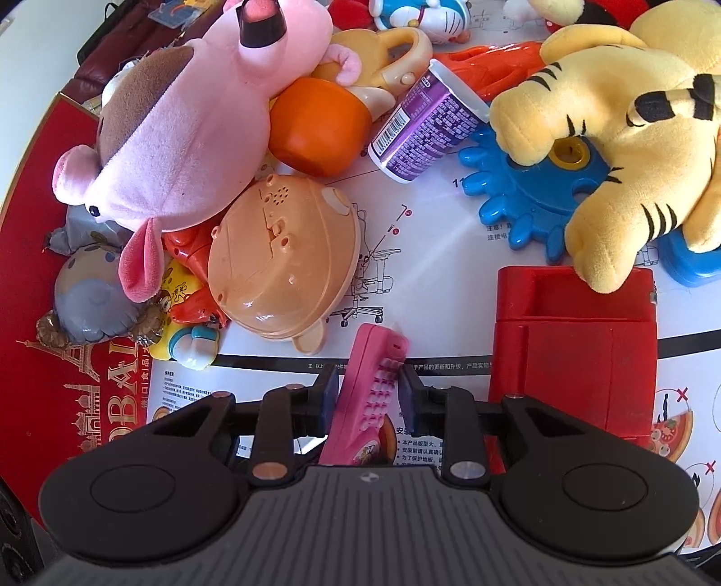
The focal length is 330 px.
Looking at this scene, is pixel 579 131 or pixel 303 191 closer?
pixel 579 131

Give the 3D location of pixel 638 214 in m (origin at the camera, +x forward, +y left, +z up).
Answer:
(0.091, -0.096, 0.028)

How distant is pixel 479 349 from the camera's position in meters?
0.158

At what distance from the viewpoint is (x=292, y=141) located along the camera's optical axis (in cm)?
18.8

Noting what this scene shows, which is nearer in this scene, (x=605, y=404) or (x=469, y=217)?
(x=605, y=404)

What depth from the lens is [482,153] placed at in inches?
6.67

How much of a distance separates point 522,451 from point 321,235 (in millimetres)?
141

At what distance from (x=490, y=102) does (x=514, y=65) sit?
36 millimetres

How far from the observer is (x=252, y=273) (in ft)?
0.574

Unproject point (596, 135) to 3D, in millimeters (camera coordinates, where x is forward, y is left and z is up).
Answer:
(108, -95, 66)

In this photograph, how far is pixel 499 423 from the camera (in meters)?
0.086

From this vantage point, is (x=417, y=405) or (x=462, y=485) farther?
(x=417, y=405)

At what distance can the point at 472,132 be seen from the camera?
163 mm

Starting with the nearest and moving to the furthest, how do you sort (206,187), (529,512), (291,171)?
(529,512)
(206,187)
(291,171)

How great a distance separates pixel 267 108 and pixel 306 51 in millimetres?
44

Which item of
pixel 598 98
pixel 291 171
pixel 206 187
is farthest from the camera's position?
pixel 291 171

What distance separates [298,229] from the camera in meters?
0.168

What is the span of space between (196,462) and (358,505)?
0.108ft

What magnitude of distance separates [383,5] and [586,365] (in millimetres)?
267

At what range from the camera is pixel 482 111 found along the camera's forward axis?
0.158 meters

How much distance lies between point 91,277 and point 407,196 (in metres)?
0.255

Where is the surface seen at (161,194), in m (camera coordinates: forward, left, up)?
(0.137, 0.103, 0.049)

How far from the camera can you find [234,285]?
0.594 feet
